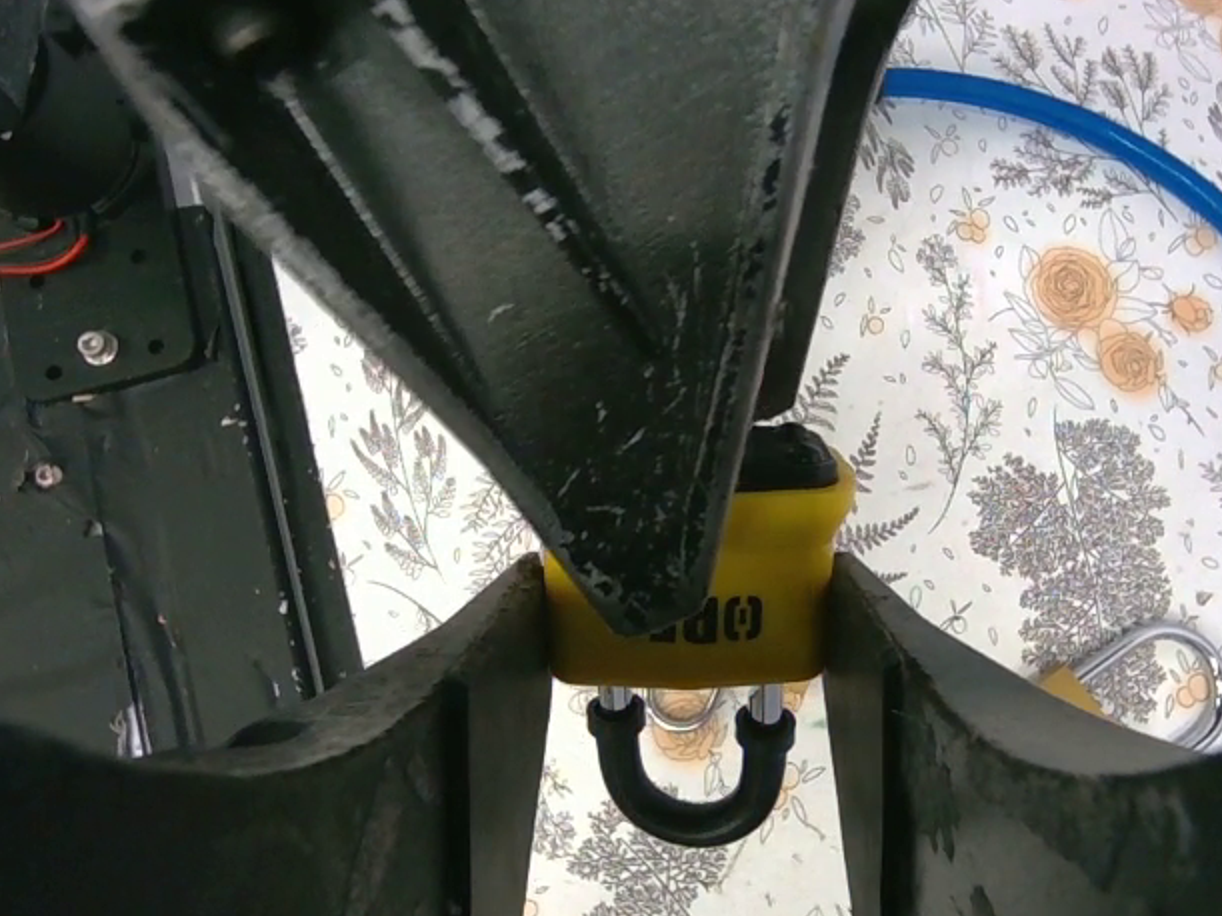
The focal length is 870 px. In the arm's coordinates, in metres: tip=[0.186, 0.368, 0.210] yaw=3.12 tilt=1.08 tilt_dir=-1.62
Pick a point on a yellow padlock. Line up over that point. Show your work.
Yellow padlock: at (751, 643)
Where the gripper would land: (687, 570)
Offset right in the image ≈ 0.008 m
Offset up in the image ≈ -0.013 m
Image right, in the arm's axes = (cos(yaw), sin(yaw)) = (cos(3.12), sin(3.12)) = (-1.000, 0.022)
Image up, in the arm's axes = (-sin(yaw), cos(yaw)) = (-0.022, -1.000)
Move = offset right × image right + offset up × image up = 0.008 × (-1.000, 0.022) + (-0.013) × (-0.022, -1.000) = (-0.008, 0.013) m
Target = tip + move = (0.186, 0.368) + (-0.008, 0.013) = (0.178, 0.381) m
Distance to move = √((-0.008)² + 0.013²) = 0.015 m
Lined up before moving (within 0.02 m)? 0.015 < 0.02, so yes
